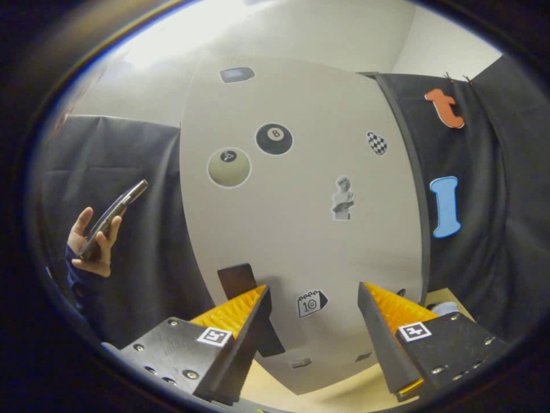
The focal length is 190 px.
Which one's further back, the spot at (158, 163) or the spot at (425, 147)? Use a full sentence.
Of the spot at (158, 163) and the spot at (425, 147), the one farther from the camera is the spot at (425, 147).

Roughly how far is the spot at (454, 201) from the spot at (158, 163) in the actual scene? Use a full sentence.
The estimated distance from the spot at (158, 163) to the spot at (454, 201) is 106.5 cm.

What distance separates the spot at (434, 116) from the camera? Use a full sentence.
From where the picture was taken, the spot at (434, 116) is about 53.5 cm away.

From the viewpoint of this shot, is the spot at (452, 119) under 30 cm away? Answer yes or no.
No.

